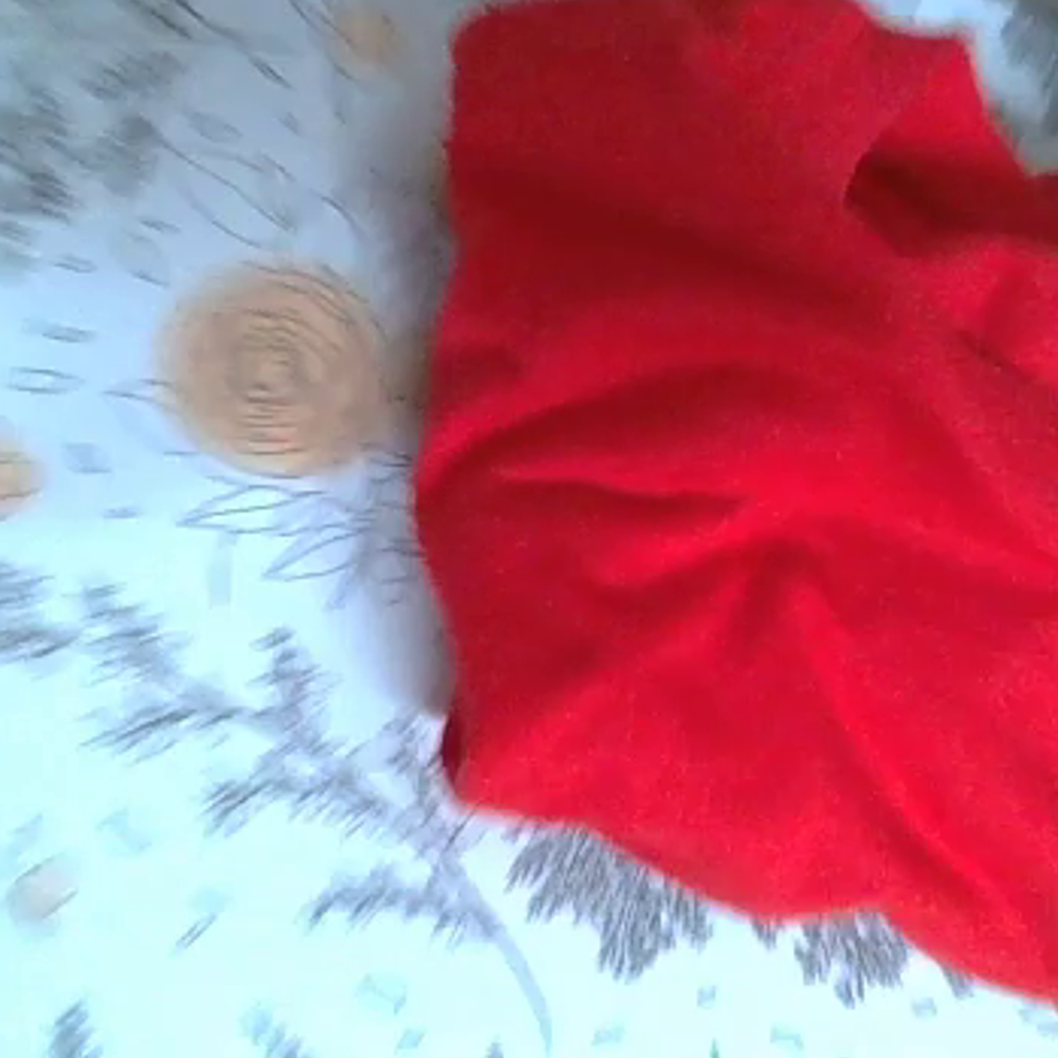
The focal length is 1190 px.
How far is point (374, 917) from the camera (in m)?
0.202
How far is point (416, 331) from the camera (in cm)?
22.4
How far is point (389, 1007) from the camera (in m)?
0.201
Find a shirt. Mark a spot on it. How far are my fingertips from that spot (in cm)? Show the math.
Where the fingertips would meet: pixel (500, 885), depth ≈ 9.4 cm
Shirt: pixel (859, 513), depth ≈ 19.2 cm
Forward = object depth − fingertip depth = 19.2 − 9.4 = 9.8 cm
Right of the fingertips ≈ 6.1 cm
Down from the fingertips ≈ -2.5 cm
Straight-line distance = √(forward² + right² + down²) = √(9.8² + 6.1² + (-2.5)²) = 11.8 cm
